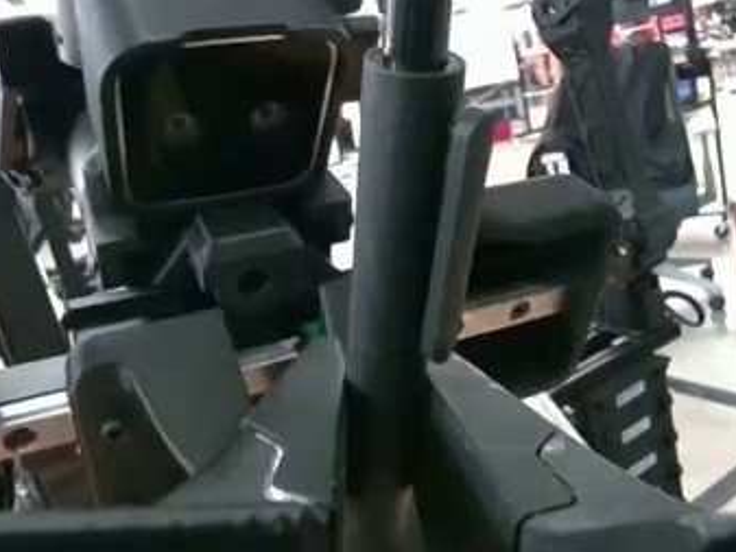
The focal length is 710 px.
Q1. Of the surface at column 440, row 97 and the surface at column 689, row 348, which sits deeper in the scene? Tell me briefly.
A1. I think the surface at column 689, row 348.

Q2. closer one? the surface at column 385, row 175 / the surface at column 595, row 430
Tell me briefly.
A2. The surface at column 385, row 175 is the nearer one.

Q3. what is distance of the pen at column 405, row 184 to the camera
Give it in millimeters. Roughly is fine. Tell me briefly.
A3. I'd estimate 71 millimeters.

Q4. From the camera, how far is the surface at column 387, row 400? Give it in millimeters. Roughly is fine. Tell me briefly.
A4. Estimated at 84 millimeters.

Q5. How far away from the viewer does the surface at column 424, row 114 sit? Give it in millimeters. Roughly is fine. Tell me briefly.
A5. About 68 millimeters from the camera.

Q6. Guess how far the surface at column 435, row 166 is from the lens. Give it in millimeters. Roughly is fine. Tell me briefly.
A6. Roughly 71 millimeters from the viewpoint.

